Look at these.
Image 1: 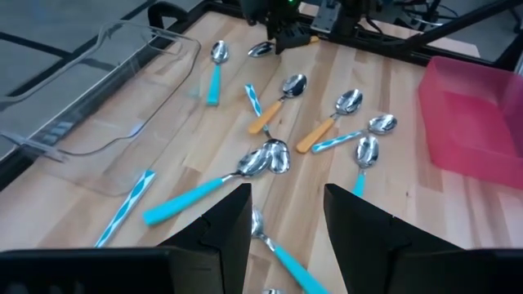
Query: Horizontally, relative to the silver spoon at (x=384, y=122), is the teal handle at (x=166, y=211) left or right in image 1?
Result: left
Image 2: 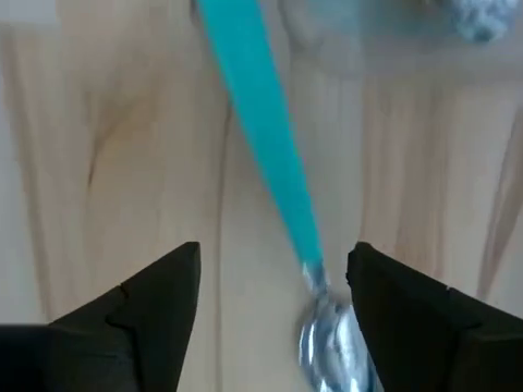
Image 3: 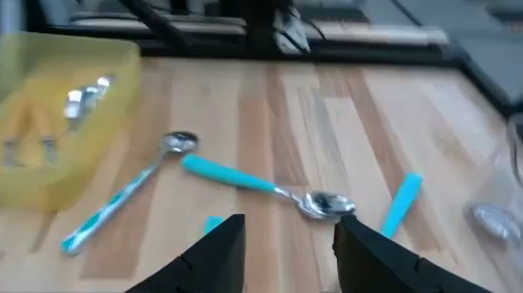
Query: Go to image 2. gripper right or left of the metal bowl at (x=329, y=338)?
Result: left
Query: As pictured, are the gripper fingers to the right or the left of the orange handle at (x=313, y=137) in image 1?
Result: left
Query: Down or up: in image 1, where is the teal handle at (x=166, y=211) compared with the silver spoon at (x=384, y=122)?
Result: down
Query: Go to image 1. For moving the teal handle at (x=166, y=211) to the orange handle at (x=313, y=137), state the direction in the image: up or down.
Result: up
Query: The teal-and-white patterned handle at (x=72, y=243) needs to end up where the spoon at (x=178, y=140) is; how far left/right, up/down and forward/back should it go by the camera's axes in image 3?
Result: 6.9 centimetres right, then 10.3 centimetres up, then 11.3 centimetres forward
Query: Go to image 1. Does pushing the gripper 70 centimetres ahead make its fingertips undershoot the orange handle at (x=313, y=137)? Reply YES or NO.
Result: NO
